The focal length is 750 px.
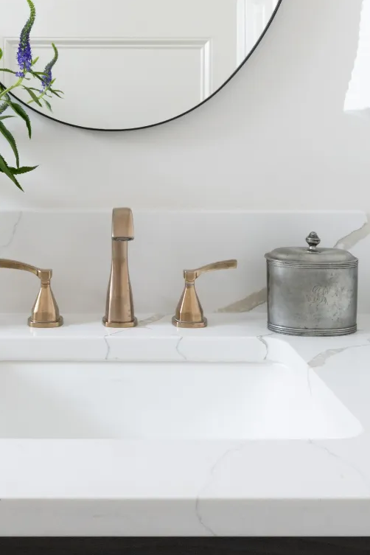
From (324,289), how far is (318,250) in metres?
0.07

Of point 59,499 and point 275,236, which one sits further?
point 275,236

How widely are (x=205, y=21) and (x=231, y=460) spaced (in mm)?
784

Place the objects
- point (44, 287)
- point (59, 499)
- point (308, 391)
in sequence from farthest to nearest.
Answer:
point (44, 287) → point (308, 391) → point (59, 499)

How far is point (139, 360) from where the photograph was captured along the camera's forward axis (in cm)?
109

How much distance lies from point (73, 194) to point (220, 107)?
289 mm

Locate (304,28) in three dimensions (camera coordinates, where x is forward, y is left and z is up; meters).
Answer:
(1.25, -0.20, 0.42)

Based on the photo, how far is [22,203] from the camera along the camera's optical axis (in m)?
1.25

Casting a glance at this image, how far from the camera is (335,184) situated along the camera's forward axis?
4.24 ft

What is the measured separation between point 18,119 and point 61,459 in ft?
2.37

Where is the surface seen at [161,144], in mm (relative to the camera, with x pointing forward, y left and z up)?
(1261, 39, 227)

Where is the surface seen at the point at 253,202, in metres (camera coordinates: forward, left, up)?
(1.29, -0.12, 0.13)

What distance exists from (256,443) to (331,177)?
670 millimetres

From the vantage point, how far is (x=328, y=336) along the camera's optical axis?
1132 mm

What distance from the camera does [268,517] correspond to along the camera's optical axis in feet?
2.08

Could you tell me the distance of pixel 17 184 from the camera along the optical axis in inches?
45.1

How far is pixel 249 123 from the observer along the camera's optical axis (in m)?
1.27

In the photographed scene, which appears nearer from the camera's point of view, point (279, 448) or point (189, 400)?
point (279, 448)

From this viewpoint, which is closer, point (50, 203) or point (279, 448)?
point (279, 448)

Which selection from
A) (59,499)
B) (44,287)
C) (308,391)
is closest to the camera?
(59,499)

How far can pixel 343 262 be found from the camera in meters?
1.12

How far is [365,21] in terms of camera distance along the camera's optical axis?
0.97 m

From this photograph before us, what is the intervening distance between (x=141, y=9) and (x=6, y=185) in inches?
14.6
